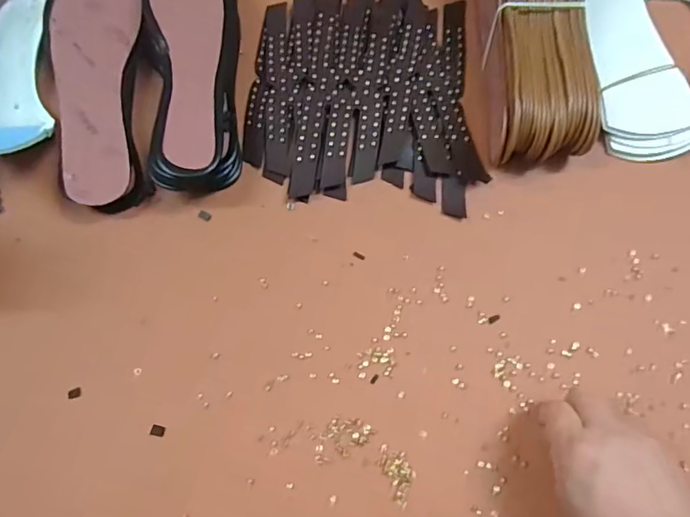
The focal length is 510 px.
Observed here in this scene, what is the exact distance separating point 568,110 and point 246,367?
320 millimetres

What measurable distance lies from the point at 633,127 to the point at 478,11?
0.18 metres

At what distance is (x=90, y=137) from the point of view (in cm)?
41.3

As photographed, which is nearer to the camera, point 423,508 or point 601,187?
point 423,508

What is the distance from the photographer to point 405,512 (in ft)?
1.18

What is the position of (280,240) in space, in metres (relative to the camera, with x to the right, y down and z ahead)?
(-0.055, -0.014, 0.423)

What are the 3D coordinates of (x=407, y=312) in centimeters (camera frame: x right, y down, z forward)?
(4.8, 4.5, 41.0)

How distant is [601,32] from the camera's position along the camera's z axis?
0.49 metres

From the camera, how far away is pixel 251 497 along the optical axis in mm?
355

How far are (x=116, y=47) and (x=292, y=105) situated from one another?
0.528ft

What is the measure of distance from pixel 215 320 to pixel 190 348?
2.9cm

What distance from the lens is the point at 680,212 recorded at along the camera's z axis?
1.468ft

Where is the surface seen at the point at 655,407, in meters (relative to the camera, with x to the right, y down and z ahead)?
(0.233, 0.113, 0.392)

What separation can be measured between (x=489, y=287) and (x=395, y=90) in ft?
0.62

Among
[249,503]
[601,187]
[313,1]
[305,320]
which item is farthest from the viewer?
[313,1]

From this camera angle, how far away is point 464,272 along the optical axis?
0.42 m

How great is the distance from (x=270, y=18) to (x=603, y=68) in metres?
0.30

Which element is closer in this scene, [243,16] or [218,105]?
[218,105]

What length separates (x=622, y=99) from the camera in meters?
0.47

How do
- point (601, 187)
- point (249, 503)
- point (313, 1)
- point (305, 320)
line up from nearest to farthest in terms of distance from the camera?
point (249, 503)
point (305, 320)
point (601, 187)
point (313, 1)

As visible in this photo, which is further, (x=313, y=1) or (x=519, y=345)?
(x=313, y=1)

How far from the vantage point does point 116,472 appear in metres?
0.36

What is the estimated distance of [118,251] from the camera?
16.14 inches
